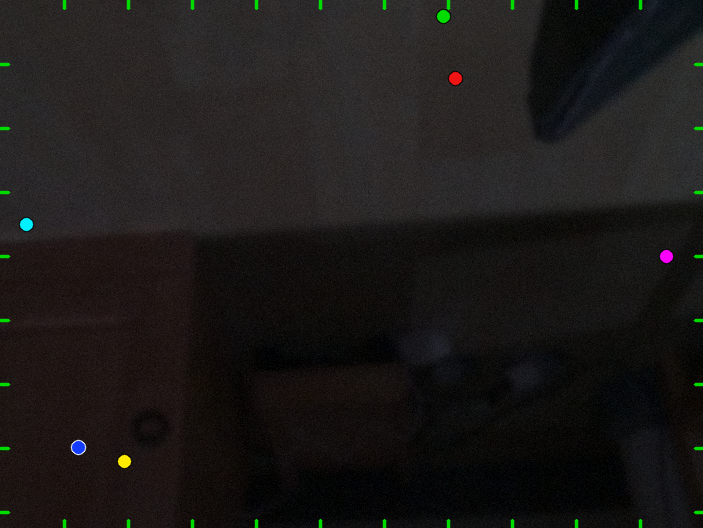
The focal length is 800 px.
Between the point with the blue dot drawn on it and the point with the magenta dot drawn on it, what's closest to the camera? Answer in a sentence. Between the point with the blue dot drawn on it and the point with the magenta dot drawn on it, the lens is nearest to the point with the blue dot drawn on it.
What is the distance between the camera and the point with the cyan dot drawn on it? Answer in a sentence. The distance between the lens and the point with the cyan dot drawn on it is 100.3 centimetres.
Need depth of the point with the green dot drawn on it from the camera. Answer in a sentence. The depth of the point with the green dot drawn on it is 79.0 centimetres.
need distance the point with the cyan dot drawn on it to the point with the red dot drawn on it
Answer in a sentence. The direct distance between the point with the cyan dot drawn on it and the point with the red dot drawn on it works out to 56.9 centimetres.
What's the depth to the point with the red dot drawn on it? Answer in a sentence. The distance from the camera to the point with the red dot drawn on it is 86.1 centimetres.
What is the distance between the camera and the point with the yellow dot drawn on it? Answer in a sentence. The camera is separated from the point with the yellow dot drawn on it by 86.9 centimetres.
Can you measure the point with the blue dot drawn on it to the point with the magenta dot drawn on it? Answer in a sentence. The point with the blue dot drawn on it and the point with the magenta dot drawn on it sit about 84.2 centimetres from each other.
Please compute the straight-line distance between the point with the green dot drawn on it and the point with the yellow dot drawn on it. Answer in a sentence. Going straight from the point with the green dot drawn on it to the point with the yellow dot drawn on it covers 58.2 centimetres.
